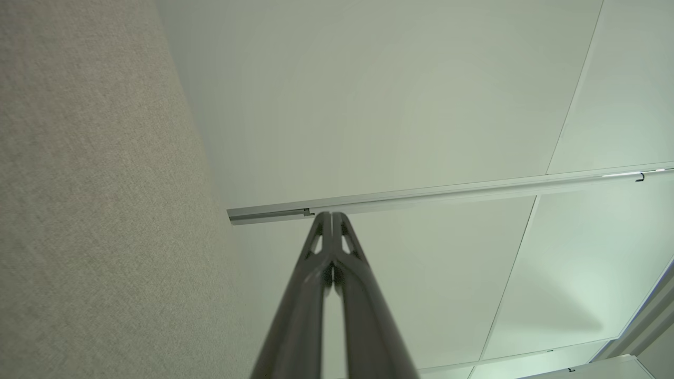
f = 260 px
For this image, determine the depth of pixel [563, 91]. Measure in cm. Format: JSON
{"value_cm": 70.5}

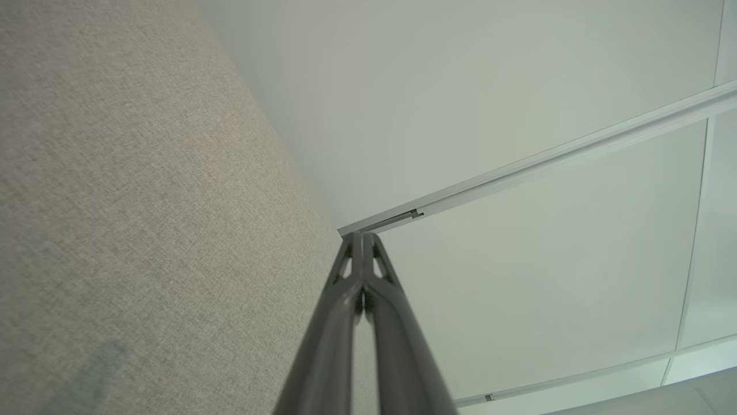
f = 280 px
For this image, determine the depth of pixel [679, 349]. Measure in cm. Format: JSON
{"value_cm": 112.8}

